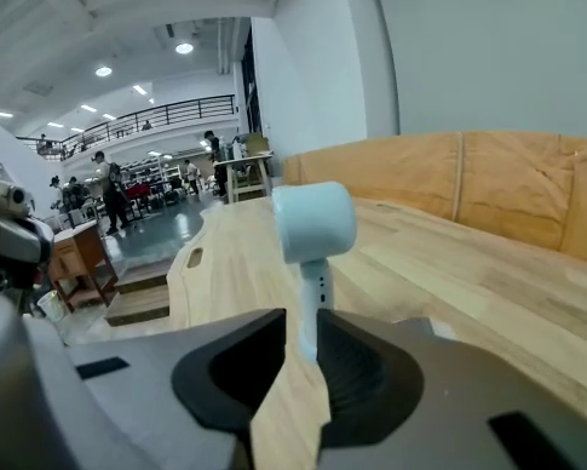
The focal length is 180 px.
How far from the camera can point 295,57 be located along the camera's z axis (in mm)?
1116

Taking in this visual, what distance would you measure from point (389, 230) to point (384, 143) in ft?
1.345

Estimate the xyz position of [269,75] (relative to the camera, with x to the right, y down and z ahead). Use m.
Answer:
(-0.335, -2.004, 1.836)

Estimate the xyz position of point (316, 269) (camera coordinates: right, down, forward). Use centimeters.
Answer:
(1.8, 2.7, 14.3)

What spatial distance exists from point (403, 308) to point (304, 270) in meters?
0.171

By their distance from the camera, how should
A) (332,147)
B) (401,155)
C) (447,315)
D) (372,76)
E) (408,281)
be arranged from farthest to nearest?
1. (332,147)
2. (372,76)
3. (401,155)
4. (408,281)
5. (447,315)

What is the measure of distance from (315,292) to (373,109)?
3.031 feet

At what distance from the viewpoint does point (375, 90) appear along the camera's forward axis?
676 mm

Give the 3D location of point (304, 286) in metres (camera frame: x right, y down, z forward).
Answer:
(0.009, 0.043, 0.152)

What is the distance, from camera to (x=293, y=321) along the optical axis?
23.3 cm

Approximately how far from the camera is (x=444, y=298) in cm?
20.9

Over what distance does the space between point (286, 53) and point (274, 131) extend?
38.03 inches

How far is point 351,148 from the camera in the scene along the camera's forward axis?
818mm

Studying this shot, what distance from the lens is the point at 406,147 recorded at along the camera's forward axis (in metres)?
0.542

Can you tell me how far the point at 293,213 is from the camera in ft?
0.386

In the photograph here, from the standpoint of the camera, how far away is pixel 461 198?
1.338 ft

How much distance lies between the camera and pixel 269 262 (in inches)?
15.25

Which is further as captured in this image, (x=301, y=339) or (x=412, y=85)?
(x=412, y=85)

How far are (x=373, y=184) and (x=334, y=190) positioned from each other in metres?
0.720

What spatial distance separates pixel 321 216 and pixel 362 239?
13.39 inches

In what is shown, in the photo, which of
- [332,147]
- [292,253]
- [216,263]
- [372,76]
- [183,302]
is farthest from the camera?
[332,147]

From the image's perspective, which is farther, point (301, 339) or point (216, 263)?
point (216, 263)
